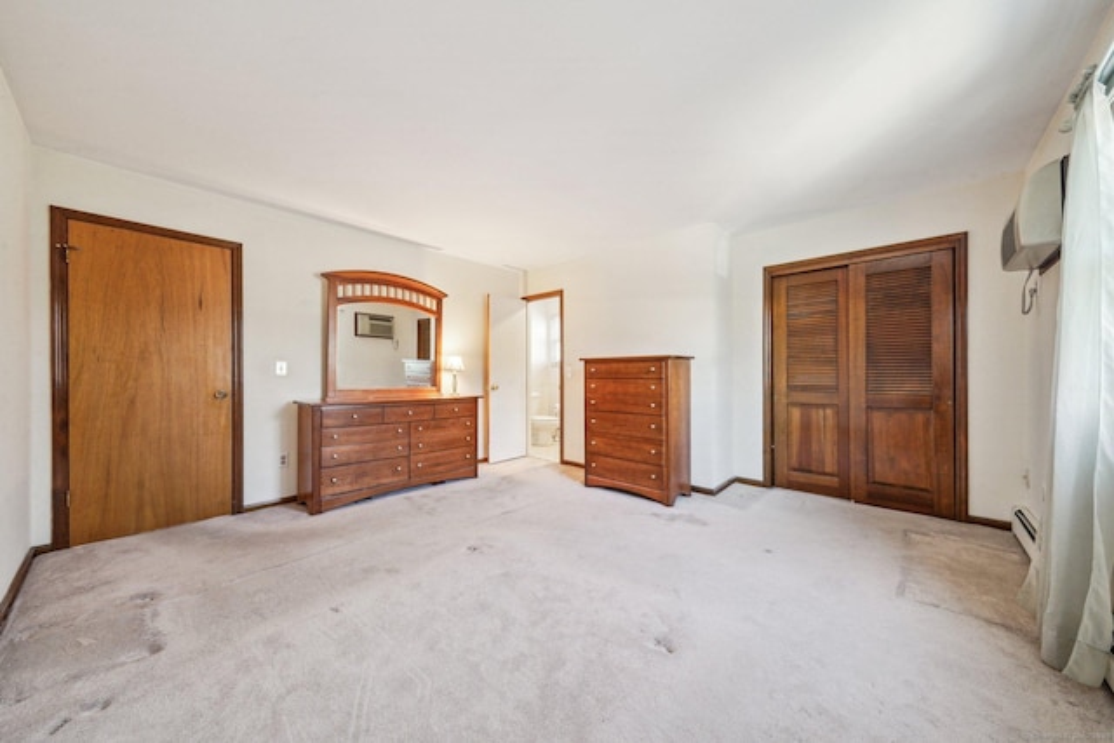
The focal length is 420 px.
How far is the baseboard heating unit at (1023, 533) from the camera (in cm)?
255.5
